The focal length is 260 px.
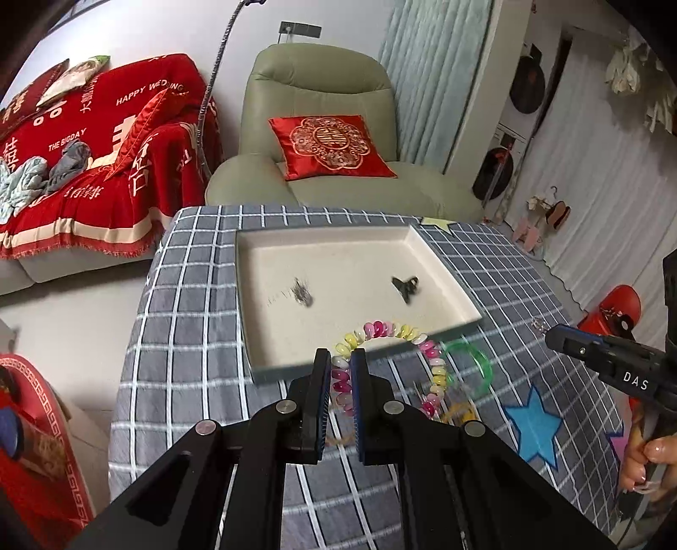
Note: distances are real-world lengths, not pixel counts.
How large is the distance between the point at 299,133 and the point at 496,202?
186.7cm

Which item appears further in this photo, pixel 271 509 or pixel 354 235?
pixel 354 235

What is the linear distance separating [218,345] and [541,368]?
444 mm

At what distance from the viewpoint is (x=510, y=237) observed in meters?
1.990

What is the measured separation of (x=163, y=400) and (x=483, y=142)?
1601 mm

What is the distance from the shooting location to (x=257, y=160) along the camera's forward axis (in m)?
0.777

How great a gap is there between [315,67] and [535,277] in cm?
122.0

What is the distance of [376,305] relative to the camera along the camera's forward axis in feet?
1.067

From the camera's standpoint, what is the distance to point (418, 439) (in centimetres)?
6.3

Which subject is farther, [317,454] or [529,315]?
[529,315]

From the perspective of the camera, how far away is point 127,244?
66.2 cm

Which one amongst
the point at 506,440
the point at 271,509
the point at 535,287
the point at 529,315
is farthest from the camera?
the point at 535,287

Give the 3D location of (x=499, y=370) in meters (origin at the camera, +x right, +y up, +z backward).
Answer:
(0.208, -0.107, -0.288)

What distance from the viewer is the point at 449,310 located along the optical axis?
1.141 ft

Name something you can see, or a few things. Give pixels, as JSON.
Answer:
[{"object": "pastel beaded bracelet", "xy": [425, 342]}]

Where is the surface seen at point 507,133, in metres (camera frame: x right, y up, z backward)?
(1.238, 1.164, -1.391)

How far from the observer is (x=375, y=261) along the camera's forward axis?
391 millimetres

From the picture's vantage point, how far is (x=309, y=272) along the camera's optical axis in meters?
0.345
